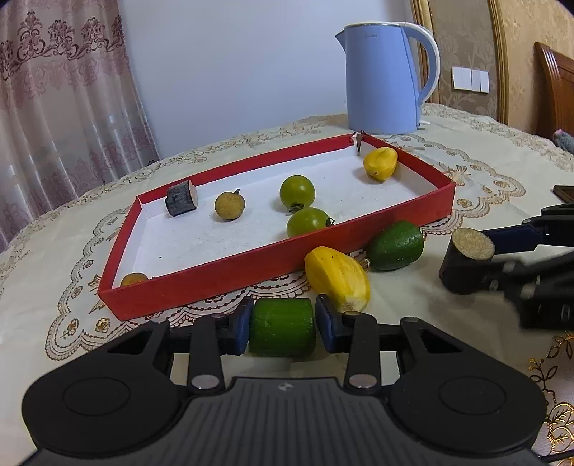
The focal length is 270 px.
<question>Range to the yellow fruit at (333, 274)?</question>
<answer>approximately 0.161 m</answer>
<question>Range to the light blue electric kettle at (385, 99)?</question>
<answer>approximately 0.435 m</answer>
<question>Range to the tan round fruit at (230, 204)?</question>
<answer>approximately 0.262 m</answer>
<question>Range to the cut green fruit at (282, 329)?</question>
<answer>approximately 0.127 m</answer>
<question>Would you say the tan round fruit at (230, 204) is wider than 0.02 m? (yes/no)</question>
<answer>yes</answer>
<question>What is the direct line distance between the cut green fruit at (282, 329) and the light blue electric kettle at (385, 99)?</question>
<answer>approximately 0.475 m</answer>
